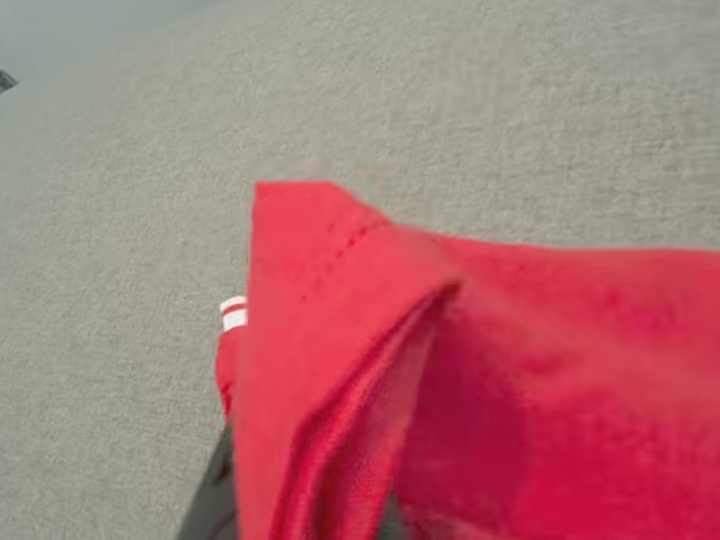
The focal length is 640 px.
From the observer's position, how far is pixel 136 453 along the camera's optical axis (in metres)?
0.25

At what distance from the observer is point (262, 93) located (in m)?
0.35

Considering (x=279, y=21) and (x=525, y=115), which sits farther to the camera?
(x=279, y=21)

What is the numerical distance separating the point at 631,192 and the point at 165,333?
0.620 feet

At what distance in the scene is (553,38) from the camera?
27.3 cm

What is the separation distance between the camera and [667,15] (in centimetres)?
25.5

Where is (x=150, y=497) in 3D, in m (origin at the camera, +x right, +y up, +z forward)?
(-0.082, -0.089, 0.237)

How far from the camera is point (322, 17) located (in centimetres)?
37.2

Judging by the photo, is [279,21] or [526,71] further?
[279,21]

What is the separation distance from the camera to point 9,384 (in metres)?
0.32

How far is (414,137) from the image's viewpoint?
0.27 metres

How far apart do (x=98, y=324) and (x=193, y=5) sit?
0.65 meters

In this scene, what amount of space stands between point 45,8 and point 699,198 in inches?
37.61

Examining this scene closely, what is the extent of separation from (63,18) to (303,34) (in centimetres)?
71.2

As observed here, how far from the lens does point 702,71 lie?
0.23 metres

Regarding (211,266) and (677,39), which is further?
(211,266)

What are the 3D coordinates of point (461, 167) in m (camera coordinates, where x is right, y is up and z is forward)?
(0.037, 0.038, 0.254)
